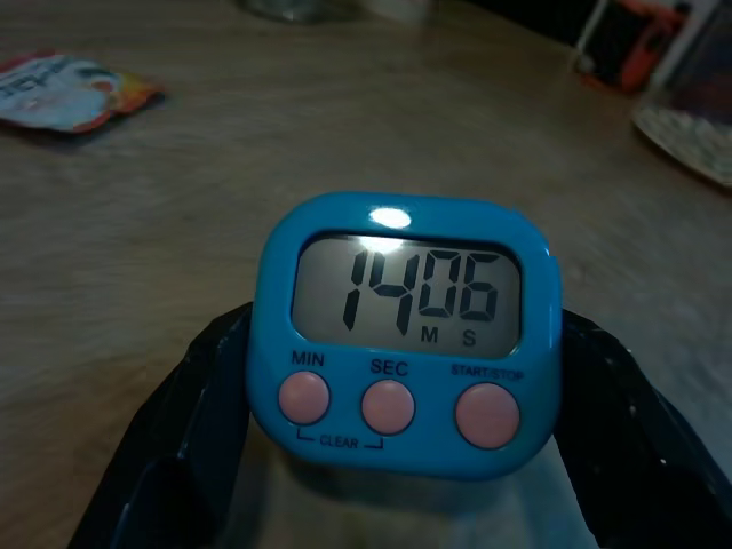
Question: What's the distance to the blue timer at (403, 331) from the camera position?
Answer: about 90 millimetres

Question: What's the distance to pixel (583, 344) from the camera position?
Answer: about 87 millimetres

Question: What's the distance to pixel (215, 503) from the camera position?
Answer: about 73 millimetres

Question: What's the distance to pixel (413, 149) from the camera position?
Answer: about 294 millimetres

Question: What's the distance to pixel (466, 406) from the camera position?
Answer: about 85 millimetres

